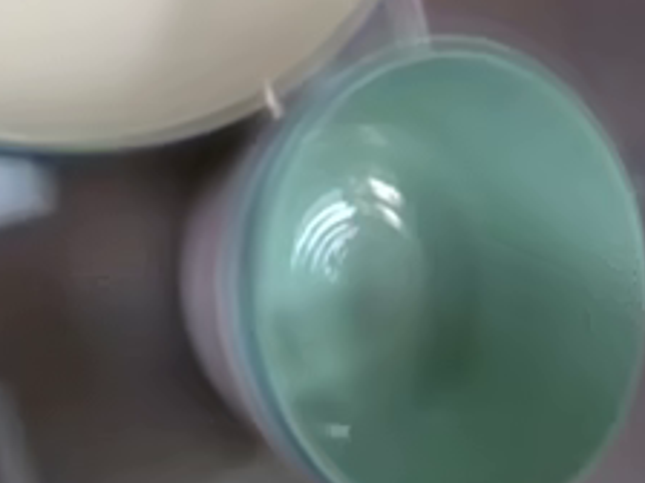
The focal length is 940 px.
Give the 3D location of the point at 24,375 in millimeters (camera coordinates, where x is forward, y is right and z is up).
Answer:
(240, -79, -36)

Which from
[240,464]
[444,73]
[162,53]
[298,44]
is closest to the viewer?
[298,44]

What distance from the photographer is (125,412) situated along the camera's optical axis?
0.840 feet

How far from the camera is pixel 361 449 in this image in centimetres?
27.0

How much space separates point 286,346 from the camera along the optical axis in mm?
272

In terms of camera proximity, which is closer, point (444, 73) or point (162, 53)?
point (162, 53)

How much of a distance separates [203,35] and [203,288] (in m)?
0.073

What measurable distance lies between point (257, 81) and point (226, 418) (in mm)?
119

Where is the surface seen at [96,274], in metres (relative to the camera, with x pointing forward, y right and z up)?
(0.253, -0.062, -0.009)

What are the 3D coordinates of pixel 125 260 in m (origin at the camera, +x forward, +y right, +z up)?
(0.257, -0.055, -0.005)

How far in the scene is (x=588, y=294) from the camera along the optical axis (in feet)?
0.877

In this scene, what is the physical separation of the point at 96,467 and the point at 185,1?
12.7 cm

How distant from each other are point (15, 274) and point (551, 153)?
147 millimetres

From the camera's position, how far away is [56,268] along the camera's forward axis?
0.246 m

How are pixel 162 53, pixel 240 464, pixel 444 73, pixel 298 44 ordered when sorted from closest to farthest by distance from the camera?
pixel 298 44
pixel 162 53
pixel 444 73
pixel 240 464

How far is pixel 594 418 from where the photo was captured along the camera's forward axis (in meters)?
0.256

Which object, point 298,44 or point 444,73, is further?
point 444,73

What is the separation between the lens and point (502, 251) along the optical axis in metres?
0.282

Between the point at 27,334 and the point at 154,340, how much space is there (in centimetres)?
3.7

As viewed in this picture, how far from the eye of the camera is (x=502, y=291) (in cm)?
28.2

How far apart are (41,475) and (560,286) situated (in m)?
0.149

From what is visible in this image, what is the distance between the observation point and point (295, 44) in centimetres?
20.0
